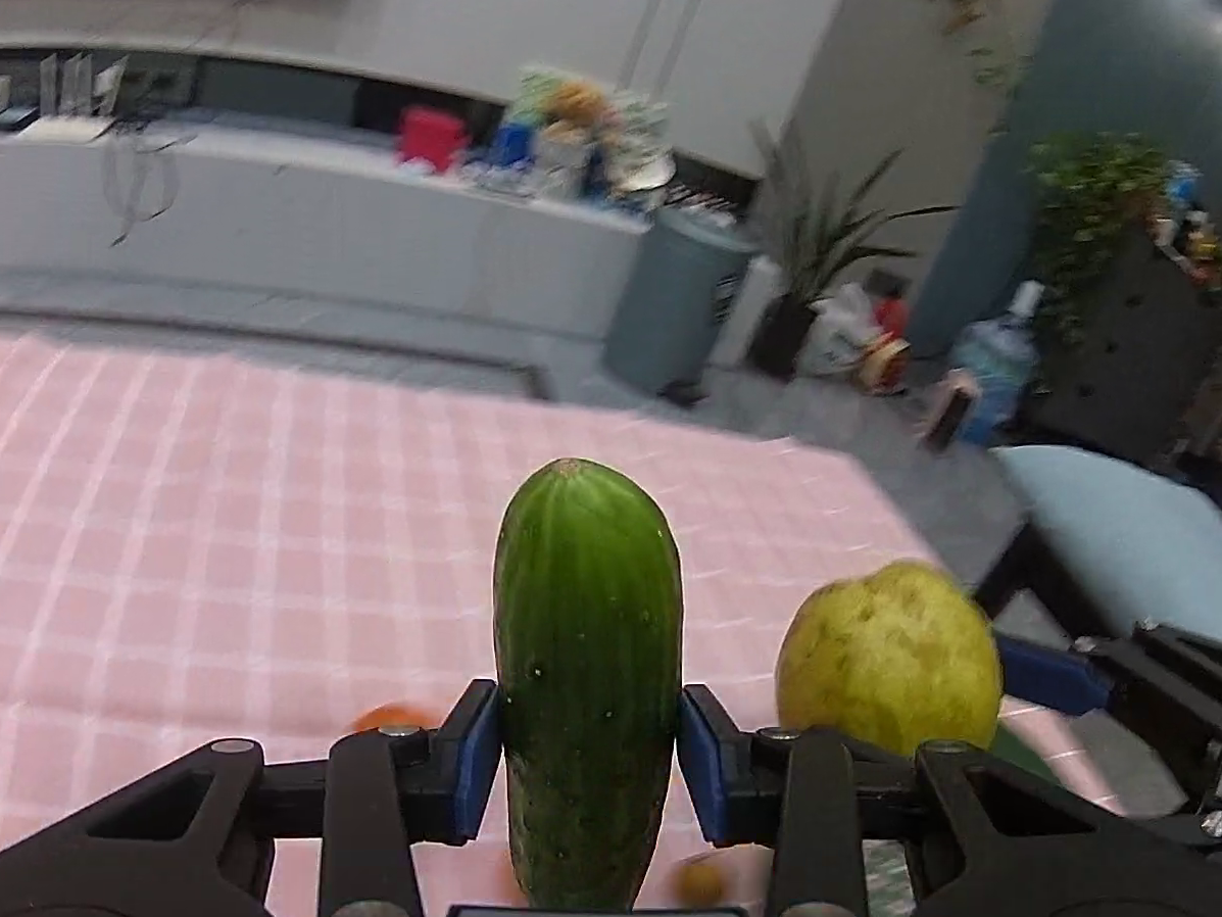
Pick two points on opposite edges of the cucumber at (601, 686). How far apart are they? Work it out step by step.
Physical span ≈ 3.2 cm
Edge pixels: (499, 686), (681, 686)
Span in pixels = 681 - 499 = 182 px
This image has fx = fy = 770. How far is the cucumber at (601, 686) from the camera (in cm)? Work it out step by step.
Distance = focal length * physical span / span in pixels = 770 * 3.2 / 182 = 13.5 cm
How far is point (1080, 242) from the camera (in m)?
2.109
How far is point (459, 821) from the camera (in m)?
0.105
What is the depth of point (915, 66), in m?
1.807
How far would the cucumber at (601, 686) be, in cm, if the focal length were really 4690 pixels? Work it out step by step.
Distance = focal length * physical span / span in pixels = 4690 * 3.2 / 182 = 82.5 cm
